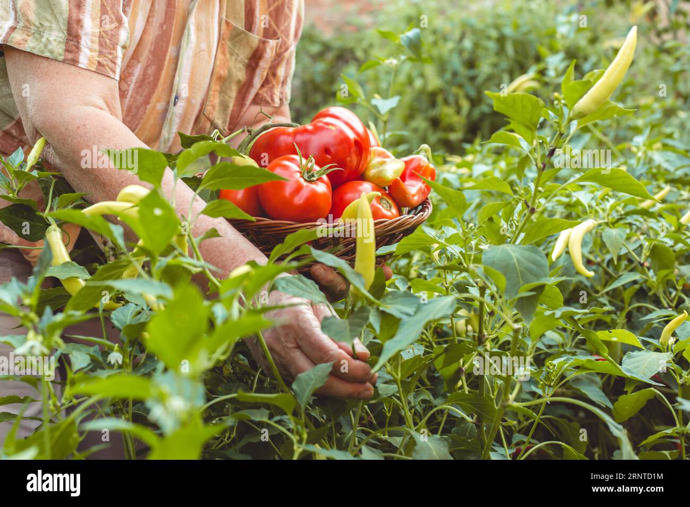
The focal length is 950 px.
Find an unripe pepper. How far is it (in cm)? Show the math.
Pixel: (365, 242)
Edges: (363, 192), (367, 289)
Size in the image = √((367 - 363)² + (289 - 192)²) = 97 px
Actual size ≈ 10.9 cm
Depth = focal length · actual size / size in the image = 950 · 10.9 / 97 = 106.8 cm
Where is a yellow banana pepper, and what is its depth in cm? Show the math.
Pixel: (607, 78)
Edges: (577, 119), (637, 27)
Size in the image = √((637 - 577)² + (119 - 27)²) = 110 px
Actual size ≈ 13.1 cm
Depth = focal length · actual size / size in the image = 950 · 13.1 / 110 = 113.1 cm
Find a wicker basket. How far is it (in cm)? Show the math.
Pixel: (335, 245)
Edges: (234, 227), (428, 217)
Size in the image = √((428 - 234)² + (227 - 217)²) = 194 px
Actual size ≈ 26.1 cm
Depth = focal length · actual size / size in the image = 950 · 26.1 / 194 = 127.8 cm
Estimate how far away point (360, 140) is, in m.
1.449
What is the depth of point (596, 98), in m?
1.138
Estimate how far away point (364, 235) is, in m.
1.068
